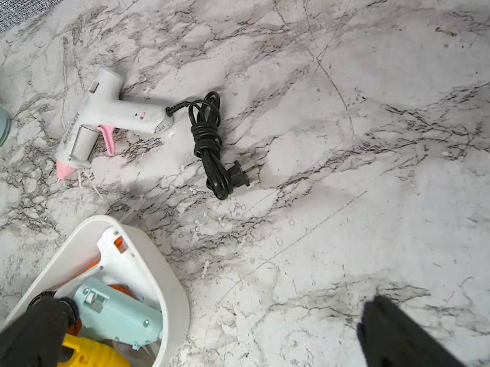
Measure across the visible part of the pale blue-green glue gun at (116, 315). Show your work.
True size ≈ 4.8 cm
Edges: (105, 339), (127, 296)
Size in the image = √((127 − 105)² + (339 − 296)²) = 48 px
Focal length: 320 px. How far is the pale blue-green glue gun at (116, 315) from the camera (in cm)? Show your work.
Distance from the camera = focal length × true size / size in the image = 320 × 4.8 / 48 = 32.0 cm
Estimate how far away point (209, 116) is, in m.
0.368
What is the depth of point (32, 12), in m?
0.645
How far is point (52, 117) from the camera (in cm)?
53.0
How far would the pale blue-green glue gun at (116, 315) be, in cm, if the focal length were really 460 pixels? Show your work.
Distance from the camera = focal length × true size / size in the image = 460 × 4.8 / 48 = 46.0 cm
